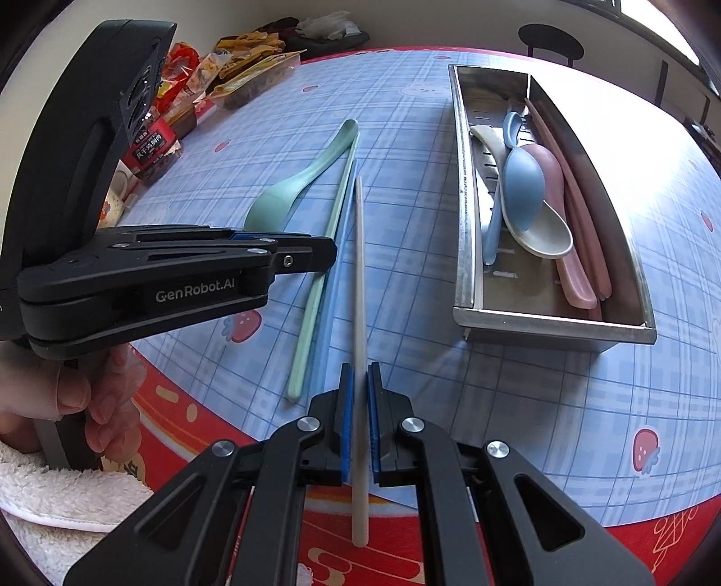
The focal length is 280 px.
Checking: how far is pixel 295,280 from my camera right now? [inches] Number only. 6.6
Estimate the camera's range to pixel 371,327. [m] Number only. 0.142
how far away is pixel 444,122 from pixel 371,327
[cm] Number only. 20.4
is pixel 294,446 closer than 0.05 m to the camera No.
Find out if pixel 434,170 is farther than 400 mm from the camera No.
